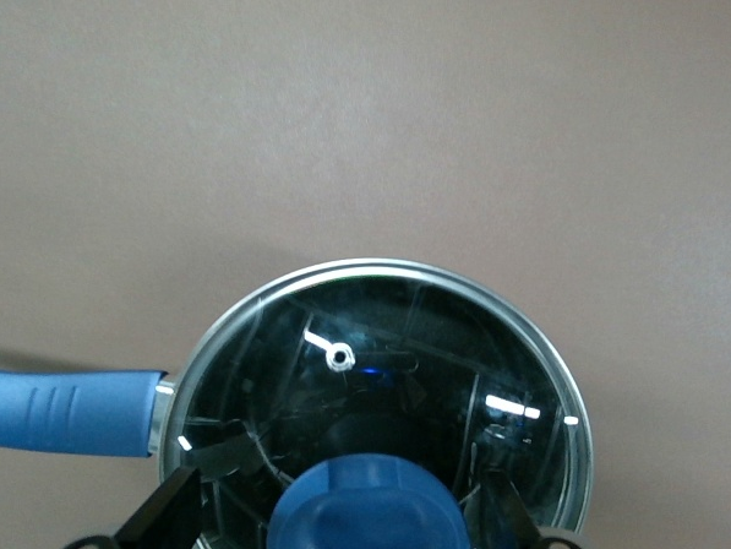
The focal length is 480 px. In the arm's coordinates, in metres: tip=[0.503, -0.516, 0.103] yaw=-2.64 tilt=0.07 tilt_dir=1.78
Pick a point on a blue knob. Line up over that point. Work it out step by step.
Blue knob: at (369, 521)
Where the gripper would land: (342, 478)
Offset right in the picture ≈ 0.011 m
Offset up in the picture ≈ 0.003 m
Picture right, in the arm's axes = (cos(yaw), sin(yaw)) = (cos(-2.64), sin(-2.64)) = (-0.877, -0.481)
Picture up, in the arm's axes = (-sin(yaw), cos(yaw)) = (0.481, -0.877)
Move = offset right × picture right + offset up × picture up = 0.011 × (-0.877, -0.481) + 0.003 × (0.481, -0.877) = (-0.008, -0.008) m
Goal = tip + move = (0.503, -0.516) + (-0.008, -0.008) = (0.495, -0.524) m
Length of the move = √((-0.008)² + (-0.008)²) = 0.011 m
Lined up before the move (within 0.02 m)? 0.011 < 0.02, so yes
